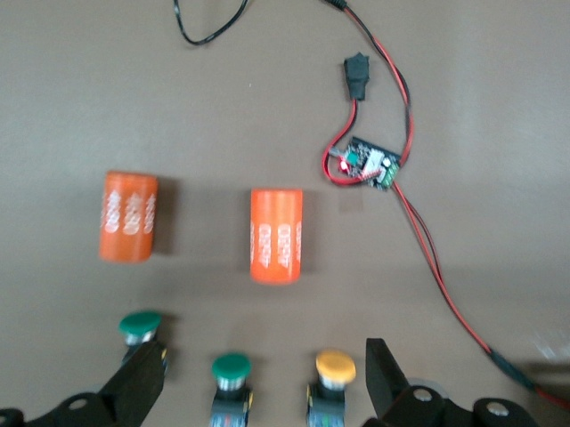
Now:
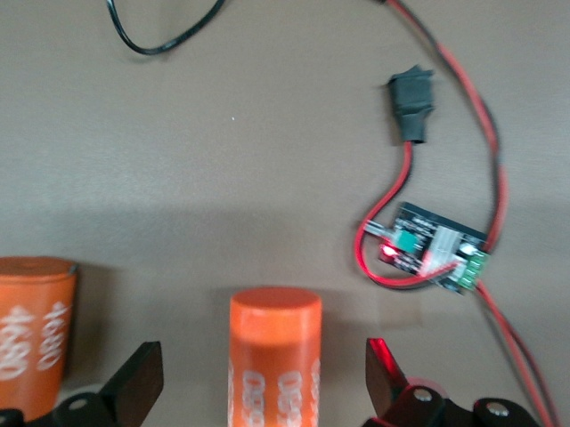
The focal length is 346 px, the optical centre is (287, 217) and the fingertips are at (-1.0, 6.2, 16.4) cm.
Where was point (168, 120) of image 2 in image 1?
[210, 86]
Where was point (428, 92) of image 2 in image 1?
[367, 69]
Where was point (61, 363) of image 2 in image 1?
[152, 232]
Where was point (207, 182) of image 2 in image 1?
[234, 125]
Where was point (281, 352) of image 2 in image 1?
[279, 215]
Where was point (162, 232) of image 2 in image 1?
[208, 156]
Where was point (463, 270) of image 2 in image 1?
[384, 175]
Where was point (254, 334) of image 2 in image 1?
[265, 205]
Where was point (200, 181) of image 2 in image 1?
[230, 124]
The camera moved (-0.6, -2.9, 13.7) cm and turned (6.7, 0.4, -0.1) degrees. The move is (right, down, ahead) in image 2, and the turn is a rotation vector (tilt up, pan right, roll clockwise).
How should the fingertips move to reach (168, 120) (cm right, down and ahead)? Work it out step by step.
Match in image 1: (210, 86)
Lens distortion: small
With the camera's turn undone = (210, 86) rotated by (-6.7, -0.4, 0.1) degrees = (210, 130)
Disparity in x = 210 − 168 = 42 px
Pixels from centre = 210 − 287 = -77 px
Depth = (focal length × move right − pixels from centre × move ahead) ÷ disparity = (346 × (-0.6) − (-77) × 13.7) ÷ 42 = (-207.6 − (-1054.9)) ÷ 42 = 847.3 ÷ 42 = 20.2 cm
Right of the camera = (x − centre x) × depth ÷ focal length = (168 − 287) × 20.2 ÷ 346 = -6.9 cm
Down from the camera = (y − centre y) × depth ÷ focal length = (120 − 217) × 20.2 ÷ 346 = -5.7 cm
Offset = (right, down, depth) − fingertips = (-6.9, -5.7, 20.2) − (-1.0, 6.2, 16.4) = (-5.9, -11.9, 3.8) cm
Between the fingers? no
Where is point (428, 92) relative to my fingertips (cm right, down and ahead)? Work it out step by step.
Match in image 1: (367, 69)
Lens distortion: small
With the camera's turn undone = (367, 69) rotated by (-6.7, -0.4, 0.1) degrees = (361, 115)
Disparity in x = 361 − 428 = -67 px
Pixels from centre = 361 − 287 = 74 px
Depth = (focal length × move right − pixels from centre × move ahead) ÷ disparity = (346 × (-0.6) − 74 × 13.7) ÷ (-67) = (-207.6 − 1013.8) ÷ (-67) = -1221.4 ÷ (-67) = 18.2 cm
Right of the camera = (x − centre x) × depth ÷ focal length = (428 − 287) × 18.2 ÷ 346 = 7.4 cm
Down from the camera = (y − centre y) × depth ÷ focal length = (92 − 217) × 18.2 ÷ 346 = -6.6 cm
Offset = (right, down, depth) − fingertips = (7.4, -6.6, 18.2) − (-1.0, 6.2, 16.4) = (8.4, -12.8, 1.8) cm
Between the fingers? no
